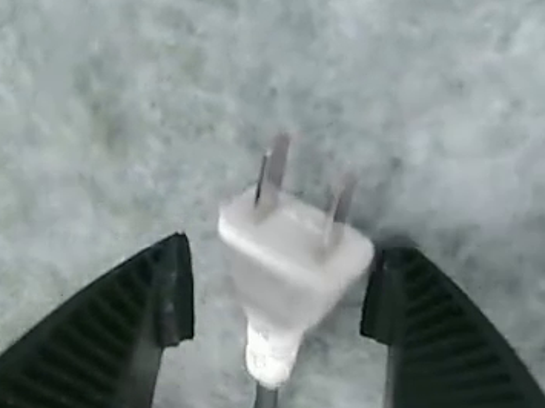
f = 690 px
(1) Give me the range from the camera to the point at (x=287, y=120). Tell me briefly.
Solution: About 11.5 cm.
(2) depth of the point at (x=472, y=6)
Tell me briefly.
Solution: I'd say 9.6 cm.
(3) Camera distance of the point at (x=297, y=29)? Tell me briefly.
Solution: Depth: 10.5 cm.
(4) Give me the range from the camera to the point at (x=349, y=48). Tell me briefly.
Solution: I'd say 10.5 cm.
